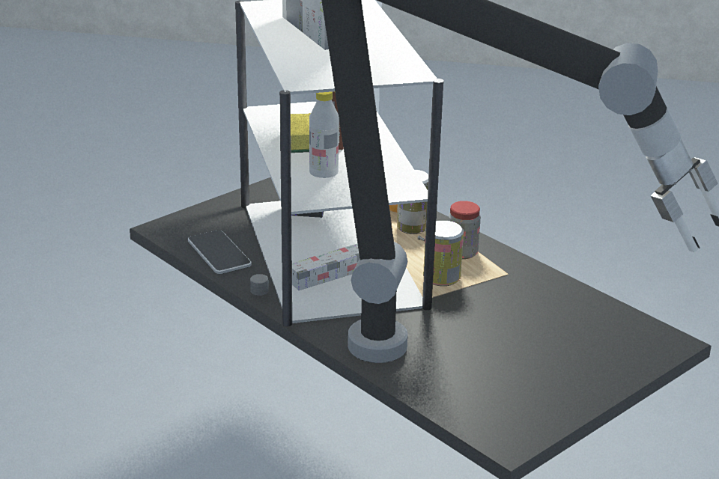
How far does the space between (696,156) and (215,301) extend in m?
2.045

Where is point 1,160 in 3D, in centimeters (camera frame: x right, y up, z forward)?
(-131.9, 29.1, 469.8)

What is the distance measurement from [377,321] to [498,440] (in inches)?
12.38

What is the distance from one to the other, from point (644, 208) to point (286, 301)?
242.1cm

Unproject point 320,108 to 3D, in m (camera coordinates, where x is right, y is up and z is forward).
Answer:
(-0.070, 0.237, 2.309)

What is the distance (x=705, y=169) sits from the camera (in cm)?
198.1

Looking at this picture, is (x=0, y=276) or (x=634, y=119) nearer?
(x=634, y=119)

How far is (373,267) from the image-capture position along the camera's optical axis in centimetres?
216.3

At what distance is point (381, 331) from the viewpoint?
7.348ft

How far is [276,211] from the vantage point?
2.734 metres

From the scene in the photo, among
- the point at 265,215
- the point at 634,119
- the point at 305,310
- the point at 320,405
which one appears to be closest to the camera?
the point at 634,119

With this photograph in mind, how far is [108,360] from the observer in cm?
357.2

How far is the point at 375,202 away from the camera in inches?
83.62

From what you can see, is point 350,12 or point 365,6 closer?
point 350,12

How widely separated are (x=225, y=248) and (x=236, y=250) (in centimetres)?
2.2

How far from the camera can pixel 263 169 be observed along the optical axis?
4.670 m

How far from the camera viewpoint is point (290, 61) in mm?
2257

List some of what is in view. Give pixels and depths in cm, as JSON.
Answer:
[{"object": "can", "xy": [447, 253], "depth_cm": 244.2}, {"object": "phone", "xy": [219, 251], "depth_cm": 257.3}]
